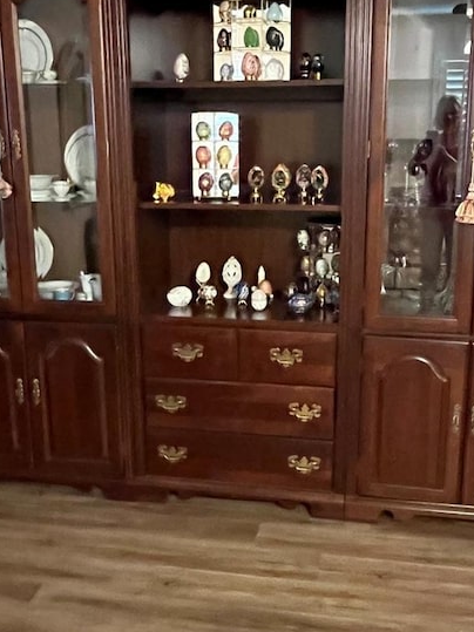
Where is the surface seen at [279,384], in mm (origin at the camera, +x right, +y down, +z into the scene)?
(148, 234, 2587)

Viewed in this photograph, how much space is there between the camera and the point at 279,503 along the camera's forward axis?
2.71 meters

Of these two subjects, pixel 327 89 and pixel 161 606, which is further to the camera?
pixel 327 89

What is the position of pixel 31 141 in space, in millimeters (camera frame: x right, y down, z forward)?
(-702, -597, 2589)

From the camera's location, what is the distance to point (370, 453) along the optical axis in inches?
101

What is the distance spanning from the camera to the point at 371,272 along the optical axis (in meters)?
2.41

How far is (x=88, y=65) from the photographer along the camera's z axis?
2.49 meters

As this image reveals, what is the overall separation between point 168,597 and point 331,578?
502mm

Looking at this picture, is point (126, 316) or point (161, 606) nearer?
point (161, 606)

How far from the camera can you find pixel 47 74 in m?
2.57

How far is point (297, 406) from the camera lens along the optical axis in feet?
8.50

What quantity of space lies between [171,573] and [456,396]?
1.08 meters

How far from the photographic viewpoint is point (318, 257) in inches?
108

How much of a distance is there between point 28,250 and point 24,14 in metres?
0.78

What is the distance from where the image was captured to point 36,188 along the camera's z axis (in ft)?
8.57

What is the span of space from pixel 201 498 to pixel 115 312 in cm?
77

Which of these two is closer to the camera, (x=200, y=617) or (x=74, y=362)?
(x=200, y=617)

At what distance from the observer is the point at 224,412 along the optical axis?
8.73 ft

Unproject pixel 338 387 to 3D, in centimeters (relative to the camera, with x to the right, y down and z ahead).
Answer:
(34, 24, 253)

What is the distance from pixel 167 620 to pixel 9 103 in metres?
1.71

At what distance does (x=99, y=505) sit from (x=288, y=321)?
0.99 m
